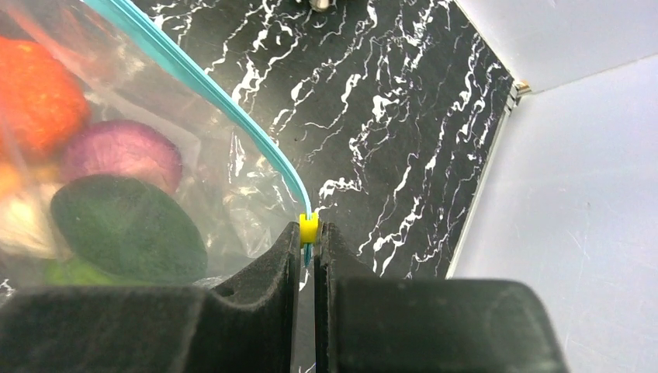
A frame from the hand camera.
The camera is separated from the yellow slider @ <309, 227> by 13.8cm.
Seen from the camera, the surface at <580, 115> lies at a depth of 57.2cm.
From the camera's viewpoint, the farther of the surface at <533, 142> and the surface at <388, 204> is the surface at <533, 142>.
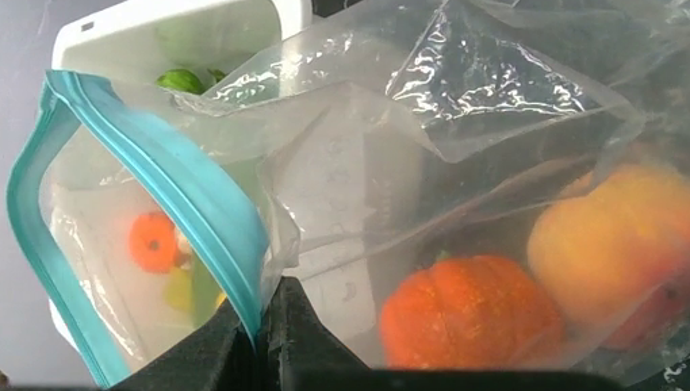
The camera is separated from the peach-coloured fruit @ <631, 245> by 27.2cm.
Seen from the camera, the surface at <306, 26> lies at a depth of 29.8cm.
From the camera's viewpoint, the farther of the surface at <12, 0> and the bag @ <547, 80> is the surface at <12, 0>.
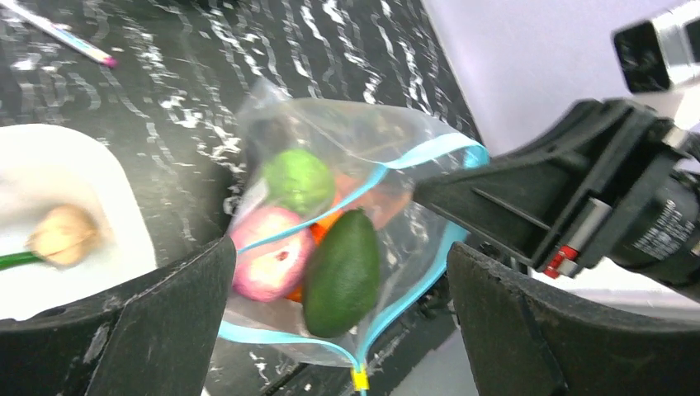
The camera is separated from the zipper @ <429, 153> by 20.6cm.
Seen from the camera, the surface at <432, 217> lies at a depth of 24.0cm.
From the camera's viewpoint, the farther of the pink-tipped pen @ <62, 34> and the surface at <162, 287> is the pink-tipped pen @ <62, 34>.
